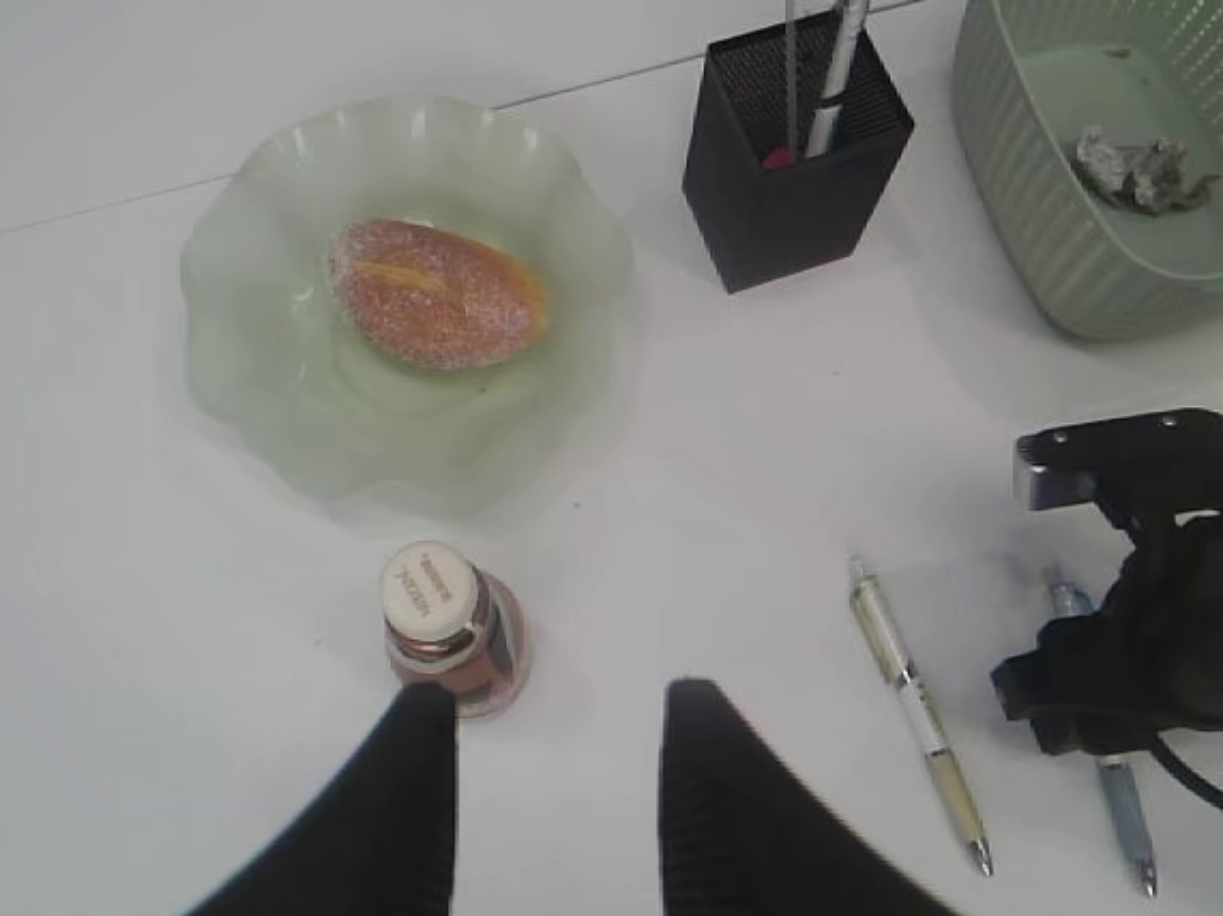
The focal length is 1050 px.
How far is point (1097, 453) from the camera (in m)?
0.37
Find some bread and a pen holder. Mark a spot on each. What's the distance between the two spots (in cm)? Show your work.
Bread: pixel (434, 294), depth: about 49.7 cm
Pen holder: pixel (773, 224), depth: about 50.1 cm
Difference across the image: about 16.4 cm
Depth difference = 50.1 - 49.7 = 0.4 cm
Straight-line distance = sqrt(difference across the image^2 + depth difference^2) = sqrt(16.4^2 + 0.4^2) = 16.4 cm
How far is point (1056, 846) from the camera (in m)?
0.47
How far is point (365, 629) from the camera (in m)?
0.51
